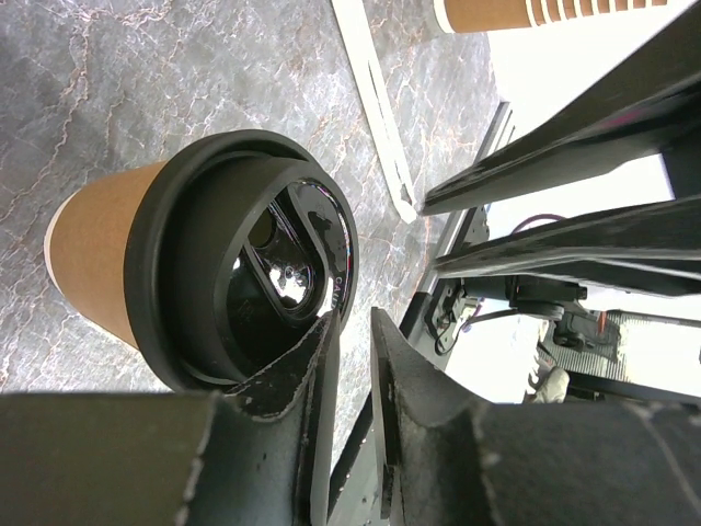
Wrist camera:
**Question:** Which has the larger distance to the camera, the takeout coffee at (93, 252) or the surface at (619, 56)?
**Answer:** The more distant is the surface at (619, 56).

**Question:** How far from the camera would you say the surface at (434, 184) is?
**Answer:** Around 46.6 centimeters.

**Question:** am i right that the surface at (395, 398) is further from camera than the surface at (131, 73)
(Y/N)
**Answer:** N

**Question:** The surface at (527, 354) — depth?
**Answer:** 91.0 centimeters from the camera.

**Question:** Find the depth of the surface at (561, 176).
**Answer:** About 12.9 centimeters.

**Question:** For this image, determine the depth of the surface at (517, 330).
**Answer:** 82.6 centimeters or so.

